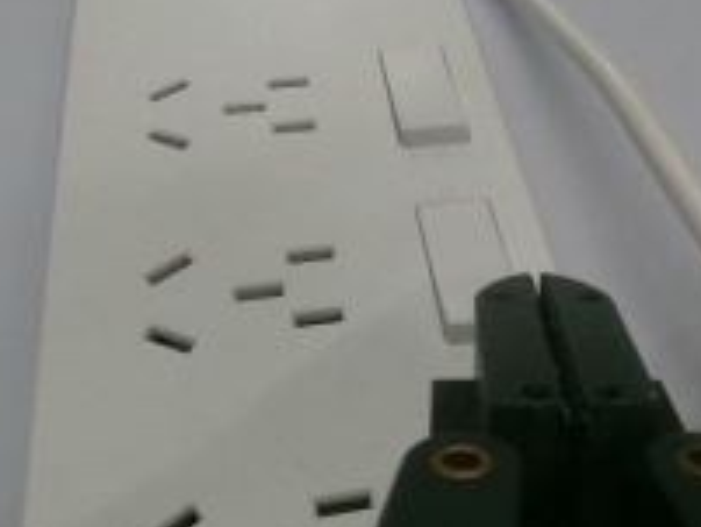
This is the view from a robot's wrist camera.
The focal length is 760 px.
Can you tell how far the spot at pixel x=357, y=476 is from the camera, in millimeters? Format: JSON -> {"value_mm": 108}
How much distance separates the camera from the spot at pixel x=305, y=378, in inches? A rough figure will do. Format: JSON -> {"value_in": 5}
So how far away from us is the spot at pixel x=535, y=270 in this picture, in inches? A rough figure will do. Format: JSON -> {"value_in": 5}
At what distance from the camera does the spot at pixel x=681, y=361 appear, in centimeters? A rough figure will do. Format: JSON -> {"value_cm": 14}
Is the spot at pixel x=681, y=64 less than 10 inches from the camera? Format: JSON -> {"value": true}
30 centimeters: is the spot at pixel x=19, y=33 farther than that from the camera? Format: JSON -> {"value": false}
